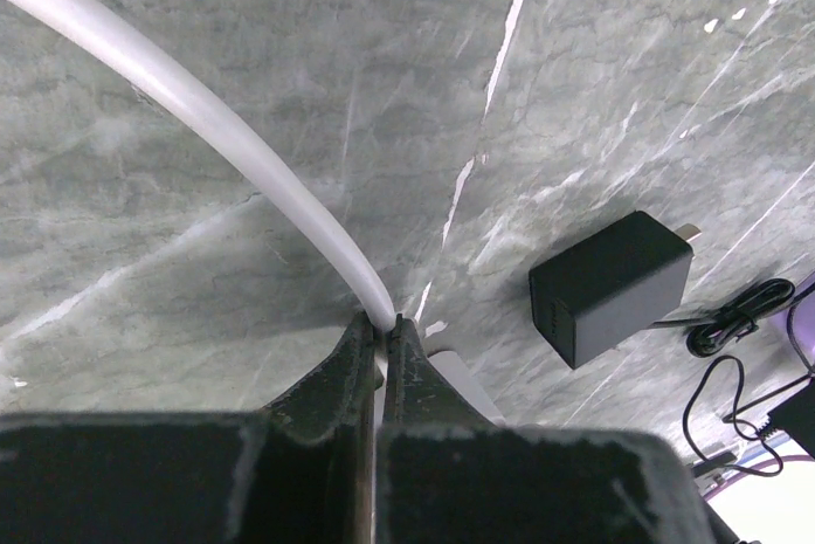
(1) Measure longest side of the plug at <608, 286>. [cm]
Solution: Around 5.8 cm.
